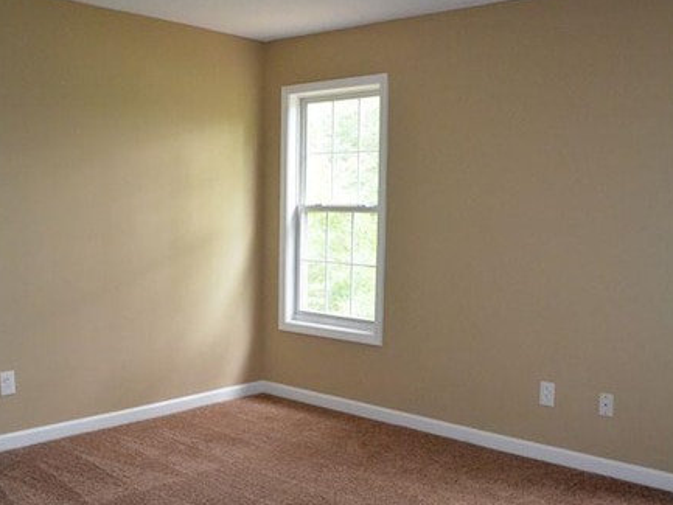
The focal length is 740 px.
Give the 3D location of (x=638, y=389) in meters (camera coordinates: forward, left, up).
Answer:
(3.65, -1.48, -0.67)

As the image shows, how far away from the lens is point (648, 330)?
362 cm

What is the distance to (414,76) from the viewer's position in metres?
4.45

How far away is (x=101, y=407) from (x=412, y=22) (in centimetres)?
296

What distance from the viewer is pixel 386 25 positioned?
456 cm

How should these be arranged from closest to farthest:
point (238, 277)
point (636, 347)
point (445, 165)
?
point (636, 347)
point (445, 165)
point (238, 277)

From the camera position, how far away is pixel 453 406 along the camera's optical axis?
14.2ft

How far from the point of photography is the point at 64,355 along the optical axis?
419cm

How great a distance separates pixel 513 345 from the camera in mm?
4085

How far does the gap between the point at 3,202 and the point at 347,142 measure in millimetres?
2158

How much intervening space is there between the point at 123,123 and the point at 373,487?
101 inches

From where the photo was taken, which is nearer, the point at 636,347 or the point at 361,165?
the point at 636,347

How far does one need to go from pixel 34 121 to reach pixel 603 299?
3.16 metres

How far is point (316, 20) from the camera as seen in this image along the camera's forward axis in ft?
15.0

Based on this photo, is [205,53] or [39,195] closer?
[39,195]

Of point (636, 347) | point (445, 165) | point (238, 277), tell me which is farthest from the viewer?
point (238, 277)

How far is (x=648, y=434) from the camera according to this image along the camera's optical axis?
3.62 meters

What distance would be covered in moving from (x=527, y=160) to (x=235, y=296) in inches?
87.4

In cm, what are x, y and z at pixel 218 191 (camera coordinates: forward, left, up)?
(498, 80, 41)

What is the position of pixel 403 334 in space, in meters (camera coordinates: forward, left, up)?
(4.55, -0.41, -0.51)

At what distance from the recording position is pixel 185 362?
482cm

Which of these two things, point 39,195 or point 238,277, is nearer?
point 39,195

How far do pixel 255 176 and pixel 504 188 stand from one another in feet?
6.21
